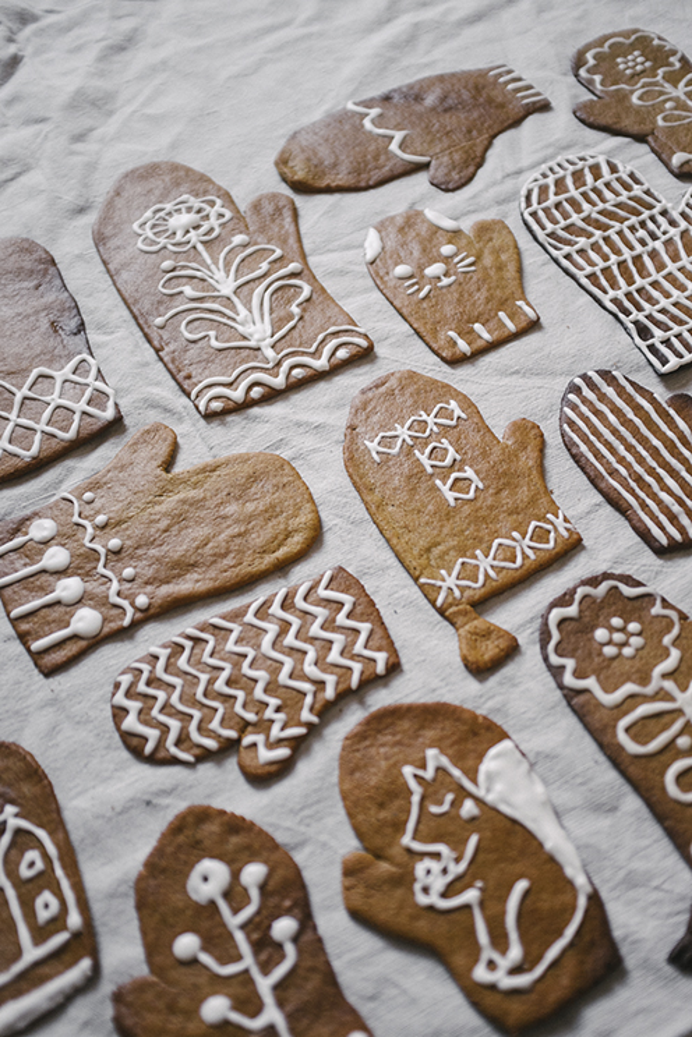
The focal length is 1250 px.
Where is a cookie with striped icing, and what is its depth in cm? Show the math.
Pixel: (254, 676)
Edges: (120, 735), (380, 618)
Size in pixels = √((380 − 120)² + (735 − 618)²) = 285 px
Real size ≈ 8.6 cm
Distance from the camera = focal length × real size / size in pixels = 1250 × 8.6 / 285 = 37.7 cm
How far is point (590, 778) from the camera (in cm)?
35.6
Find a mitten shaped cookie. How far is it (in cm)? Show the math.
Pixel: (470, 862)
Edges: (373, 714), (565, 1001)
Size in pixels = √((565 − 373)² + (1001 − 714)²) = 345 px
Real size ≈ 9.5 cm
Distance from the camera = focal length × real size / size in pixels = 1250 × 9.5 / 345 = 34.4 cm
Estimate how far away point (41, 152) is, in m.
0.530
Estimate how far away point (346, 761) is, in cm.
36.1
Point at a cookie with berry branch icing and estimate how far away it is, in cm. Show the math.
Pixel: (222, 287)
Edges: (116, 184), (317, 377)
Size in pixels = √((317 − 116)² + (377 − 184)²) = 279 px
Real size ≈ 10.4 cm
Distance from the camera = focal length × real size / size in pixels = 1250 × 10.4 / 279 = 46.6 cm
